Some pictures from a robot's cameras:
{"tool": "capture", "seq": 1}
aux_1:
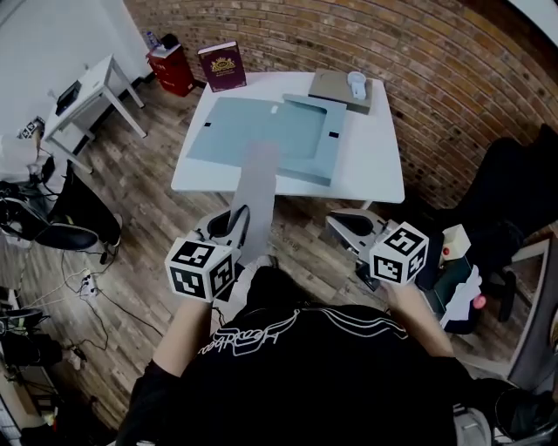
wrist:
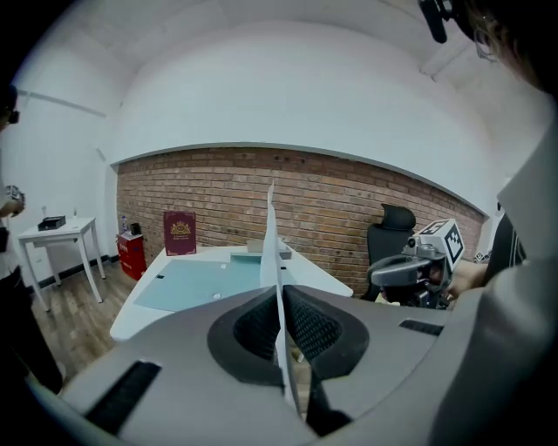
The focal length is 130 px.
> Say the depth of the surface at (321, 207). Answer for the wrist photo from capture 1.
About 920 mm.
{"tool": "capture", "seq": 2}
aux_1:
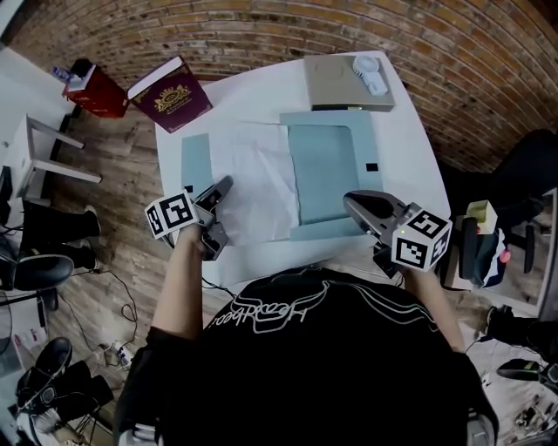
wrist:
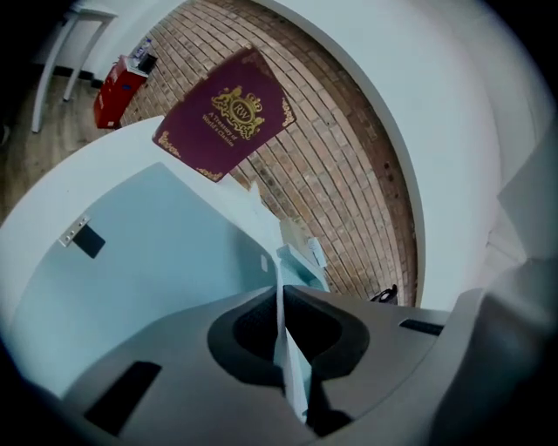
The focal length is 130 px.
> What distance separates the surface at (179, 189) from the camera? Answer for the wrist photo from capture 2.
About 171 mm.
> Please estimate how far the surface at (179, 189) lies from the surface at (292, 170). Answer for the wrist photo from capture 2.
About 537 mm.
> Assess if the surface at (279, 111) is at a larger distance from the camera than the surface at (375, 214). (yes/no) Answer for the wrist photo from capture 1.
No.
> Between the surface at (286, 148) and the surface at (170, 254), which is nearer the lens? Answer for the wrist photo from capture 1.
The surface at (170, 254).
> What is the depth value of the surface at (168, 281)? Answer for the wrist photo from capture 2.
About 100 mm.
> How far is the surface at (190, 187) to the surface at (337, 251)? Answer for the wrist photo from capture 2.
About 805 mm.
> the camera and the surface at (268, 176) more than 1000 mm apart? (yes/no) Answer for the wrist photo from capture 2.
No.
